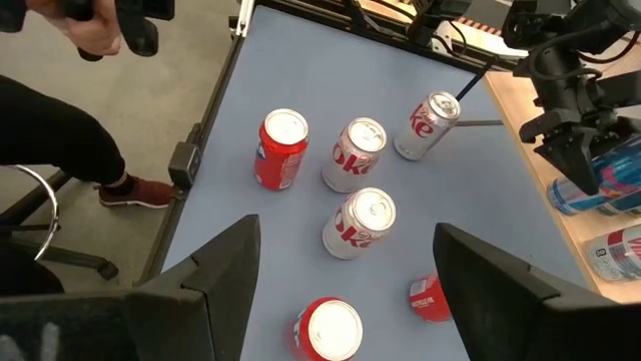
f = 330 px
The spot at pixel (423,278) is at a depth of 45cm.
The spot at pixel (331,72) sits 64cm from the camera.
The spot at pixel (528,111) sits 50cm from the camera.
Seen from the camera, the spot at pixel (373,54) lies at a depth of 70cm.
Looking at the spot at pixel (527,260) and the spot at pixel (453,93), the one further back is the spot at pixel (453,93).
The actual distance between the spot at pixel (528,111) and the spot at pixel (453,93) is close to 23cm.
